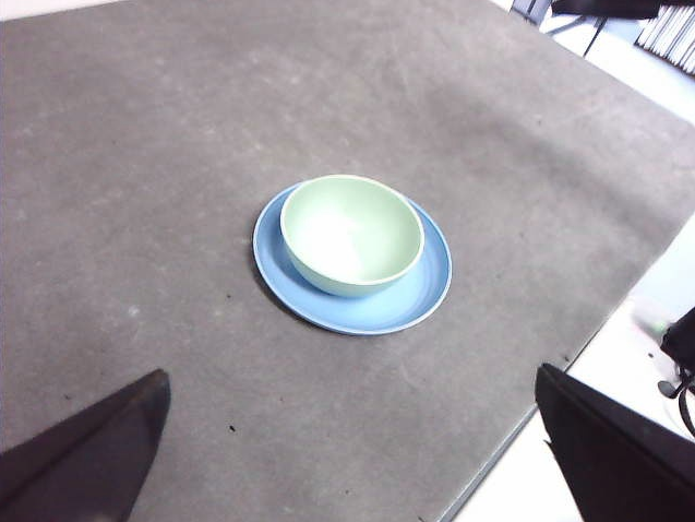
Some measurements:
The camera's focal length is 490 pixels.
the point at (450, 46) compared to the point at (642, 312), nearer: The point at (642, 312)
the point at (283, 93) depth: 0.675 m
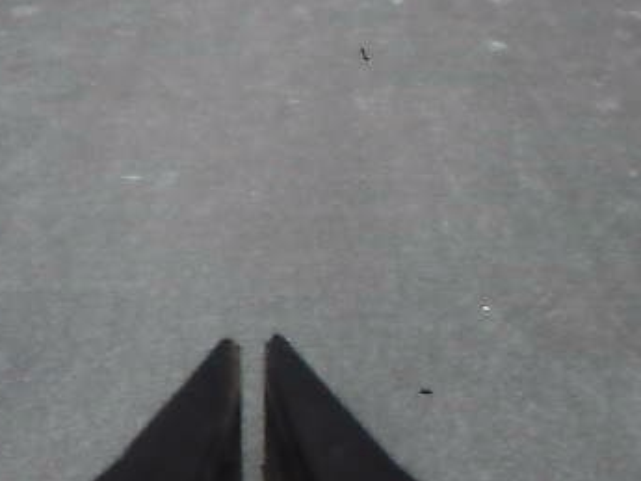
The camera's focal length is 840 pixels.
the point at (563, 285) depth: 0.321 m
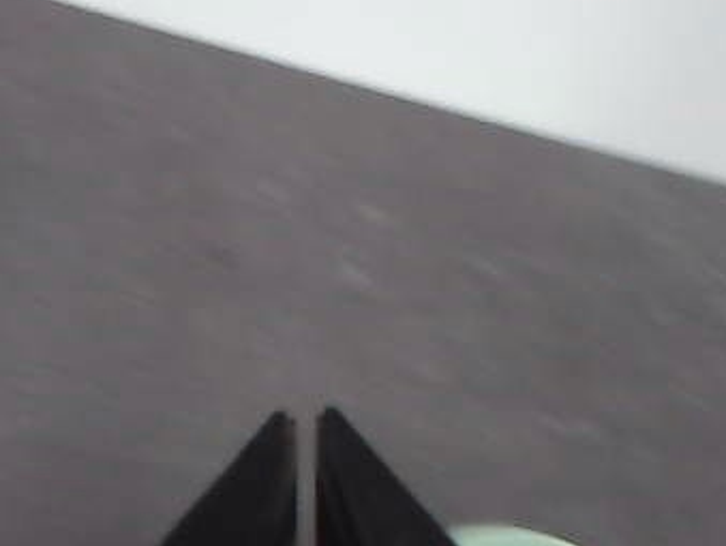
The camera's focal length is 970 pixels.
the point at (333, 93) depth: 0.740 m
